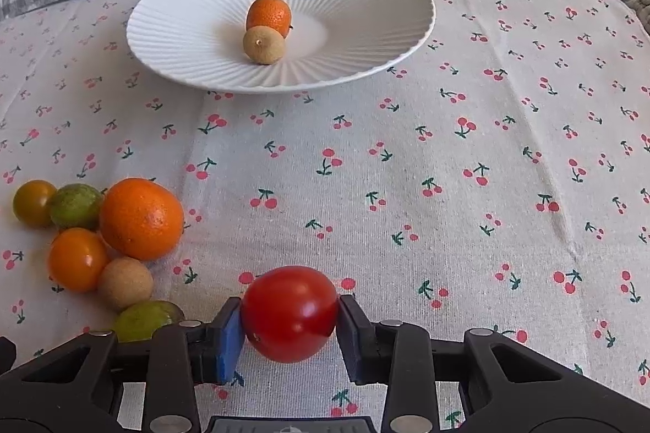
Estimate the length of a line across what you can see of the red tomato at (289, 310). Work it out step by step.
True size ≈ 3.2 cm
Opposite edges: (289, 266), (289, 362)
Size in pixels = 362 - 266 = 96 px
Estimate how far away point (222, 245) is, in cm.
20.1
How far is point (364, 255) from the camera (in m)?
0.19
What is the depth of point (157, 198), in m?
0.18
